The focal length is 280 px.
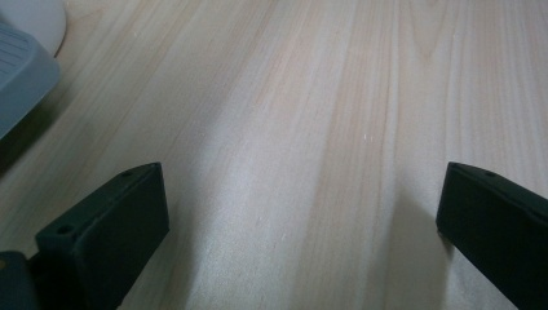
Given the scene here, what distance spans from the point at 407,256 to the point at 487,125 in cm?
6.7

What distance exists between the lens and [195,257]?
0.09 m

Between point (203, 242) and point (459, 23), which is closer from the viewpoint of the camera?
point (203, 242)

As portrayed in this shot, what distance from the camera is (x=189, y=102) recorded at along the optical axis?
0.390ft

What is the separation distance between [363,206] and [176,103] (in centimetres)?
8.5

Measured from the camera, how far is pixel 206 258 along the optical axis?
0.298 ft

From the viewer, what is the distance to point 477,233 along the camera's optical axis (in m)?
0.07

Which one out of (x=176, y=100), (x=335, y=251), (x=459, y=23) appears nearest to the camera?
(x=335, y=251)

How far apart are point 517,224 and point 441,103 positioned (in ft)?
0.23

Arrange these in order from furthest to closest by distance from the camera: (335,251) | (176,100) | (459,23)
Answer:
(459,23)
(176,100)
(335,251)

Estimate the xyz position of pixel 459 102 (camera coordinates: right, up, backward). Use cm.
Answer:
(8.0, 2.3, -12.0)

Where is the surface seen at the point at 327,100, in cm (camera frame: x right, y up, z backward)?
(2.3, 2.4, -12.0)

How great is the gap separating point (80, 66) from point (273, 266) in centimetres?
12.3

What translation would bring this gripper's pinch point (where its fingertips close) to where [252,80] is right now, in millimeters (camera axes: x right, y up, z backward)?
(-19, 41, -11)

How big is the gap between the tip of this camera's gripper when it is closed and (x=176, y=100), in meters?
0.06

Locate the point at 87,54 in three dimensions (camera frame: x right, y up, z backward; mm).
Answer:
(-88, 47, -131)

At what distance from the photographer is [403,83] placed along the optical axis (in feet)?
0.41

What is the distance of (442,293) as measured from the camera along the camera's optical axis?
8.7 centimetres

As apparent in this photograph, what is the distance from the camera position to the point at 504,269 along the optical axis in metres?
0.07

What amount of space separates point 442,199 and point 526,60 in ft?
0.34

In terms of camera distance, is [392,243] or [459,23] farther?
[459,23]

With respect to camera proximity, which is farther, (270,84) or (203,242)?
(270,84)

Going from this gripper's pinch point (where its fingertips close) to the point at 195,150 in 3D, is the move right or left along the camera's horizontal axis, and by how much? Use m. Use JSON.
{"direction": "left", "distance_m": 0.040}

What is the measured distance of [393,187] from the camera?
10.2 cm

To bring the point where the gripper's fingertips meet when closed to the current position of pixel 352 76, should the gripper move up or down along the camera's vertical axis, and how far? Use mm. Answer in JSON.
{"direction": "up", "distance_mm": 43}

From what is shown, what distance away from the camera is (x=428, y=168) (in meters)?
0.11
